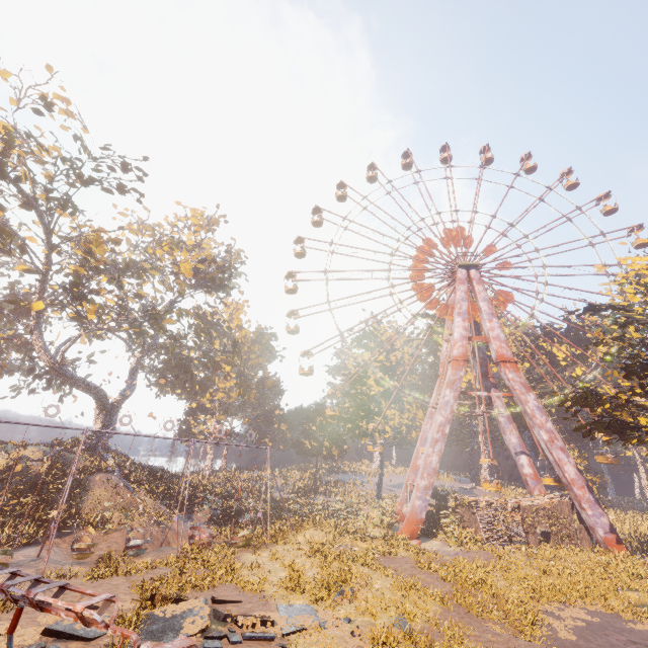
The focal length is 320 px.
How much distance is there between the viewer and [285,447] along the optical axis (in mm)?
59375

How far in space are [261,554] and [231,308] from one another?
5005 centimetres

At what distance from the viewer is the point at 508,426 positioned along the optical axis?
1355 inches

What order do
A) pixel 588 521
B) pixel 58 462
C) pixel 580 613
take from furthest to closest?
pixel 588 521
pixel 58 462
pixel 580 613

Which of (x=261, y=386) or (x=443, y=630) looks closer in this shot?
(x=443, y=630)

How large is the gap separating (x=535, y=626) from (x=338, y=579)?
804cm

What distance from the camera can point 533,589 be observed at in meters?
17.1

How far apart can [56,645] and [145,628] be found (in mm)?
2353

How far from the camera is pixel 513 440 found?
1337 inches

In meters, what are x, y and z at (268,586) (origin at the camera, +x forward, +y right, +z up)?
(14.83, -2.53, -12.02)

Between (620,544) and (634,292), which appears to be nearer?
(634,292)

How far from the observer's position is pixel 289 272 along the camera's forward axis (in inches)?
1609

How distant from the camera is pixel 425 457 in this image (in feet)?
91.6

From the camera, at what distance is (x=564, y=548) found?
2495cm

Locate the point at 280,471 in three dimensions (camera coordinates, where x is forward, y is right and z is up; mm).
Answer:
(60250, -8002, -27395)

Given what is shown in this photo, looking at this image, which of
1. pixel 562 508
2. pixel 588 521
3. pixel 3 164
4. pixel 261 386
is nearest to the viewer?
pixel 3 164

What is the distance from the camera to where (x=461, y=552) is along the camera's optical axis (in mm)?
22875

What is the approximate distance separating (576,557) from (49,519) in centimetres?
3575

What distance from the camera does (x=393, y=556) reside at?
20141 millimetres

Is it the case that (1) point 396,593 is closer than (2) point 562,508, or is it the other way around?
(1) point 396,593

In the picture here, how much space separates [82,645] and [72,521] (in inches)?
571

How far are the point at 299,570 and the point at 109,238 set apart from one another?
81.9 feet

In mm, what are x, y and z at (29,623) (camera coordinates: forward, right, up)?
(10367, -9411, -9573)
